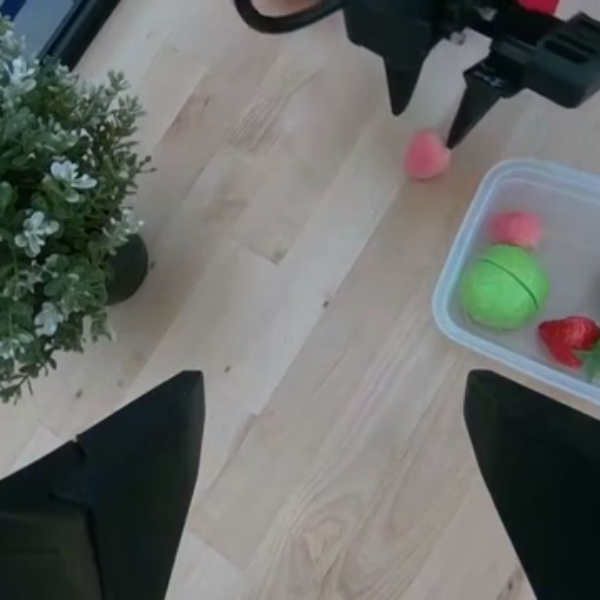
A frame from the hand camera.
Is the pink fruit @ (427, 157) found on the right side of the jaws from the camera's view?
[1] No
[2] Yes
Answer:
2
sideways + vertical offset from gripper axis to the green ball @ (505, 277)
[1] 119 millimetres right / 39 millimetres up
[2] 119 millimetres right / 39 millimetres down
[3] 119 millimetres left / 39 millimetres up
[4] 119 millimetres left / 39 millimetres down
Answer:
2
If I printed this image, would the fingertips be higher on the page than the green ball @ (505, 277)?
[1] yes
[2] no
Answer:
2
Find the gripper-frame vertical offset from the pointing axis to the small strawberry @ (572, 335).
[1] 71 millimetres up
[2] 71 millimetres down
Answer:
2
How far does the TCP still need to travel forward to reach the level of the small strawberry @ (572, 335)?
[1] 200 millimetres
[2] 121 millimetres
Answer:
1
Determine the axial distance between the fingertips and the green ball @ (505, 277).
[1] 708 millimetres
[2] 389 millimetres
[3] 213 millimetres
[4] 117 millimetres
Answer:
3
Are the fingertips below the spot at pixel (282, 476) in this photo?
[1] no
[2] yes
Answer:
1
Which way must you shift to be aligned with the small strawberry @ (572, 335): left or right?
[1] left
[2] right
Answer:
2
